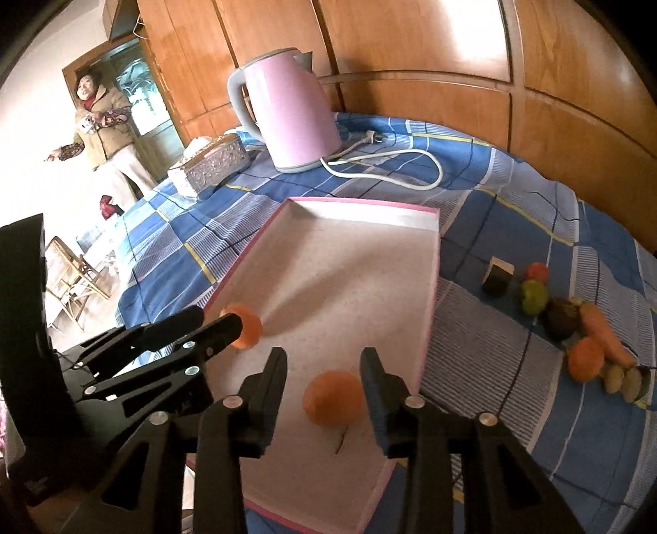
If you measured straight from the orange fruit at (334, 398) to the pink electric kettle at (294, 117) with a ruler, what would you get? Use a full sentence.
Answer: The orange fruit at (334, 398) and the pink electric kettle at (294, 117) sit about 16.6 inches from each other.
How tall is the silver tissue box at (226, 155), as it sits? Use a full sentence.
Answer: In this pose, the height of the silver tissue box at (226, 155) is 3.2 inches.
